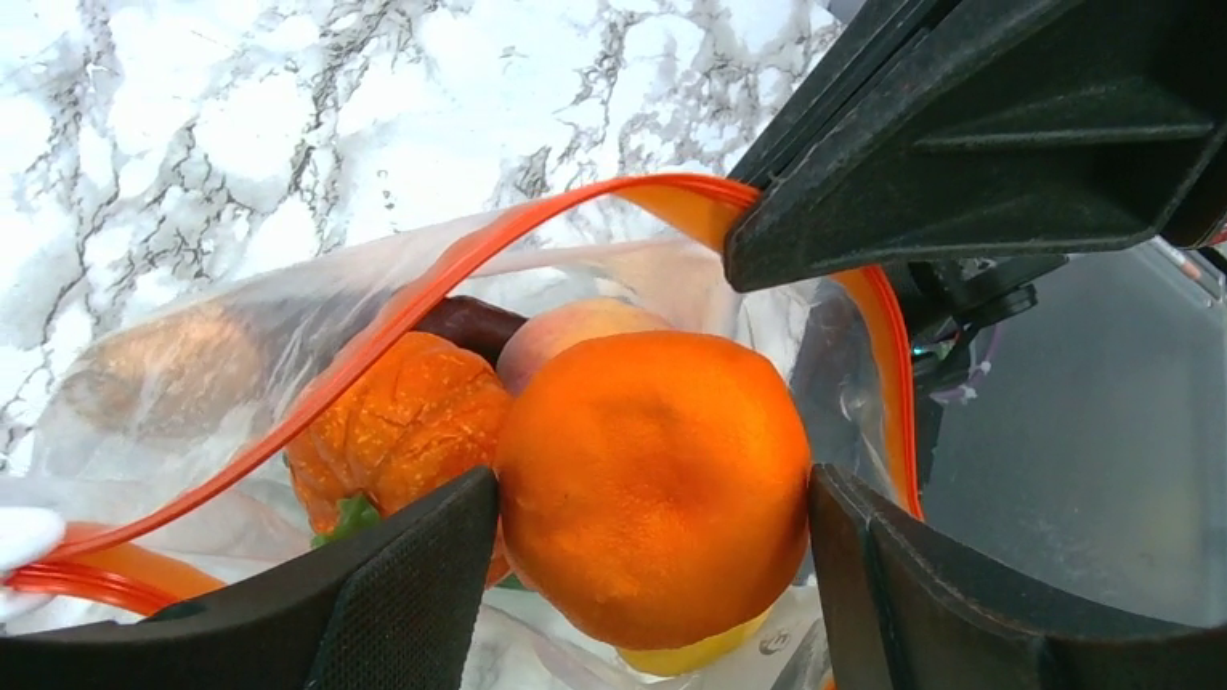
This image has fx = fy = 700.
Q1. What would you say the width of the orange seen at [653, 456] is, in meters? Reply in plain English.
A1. The orange seen at [653, 456] is roughly 0.061 meters across.

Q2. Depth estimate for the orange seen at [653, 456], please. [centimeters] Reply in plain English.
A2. The camera is separated from the orange seen at [653, 456] by 13.3 centimeters.

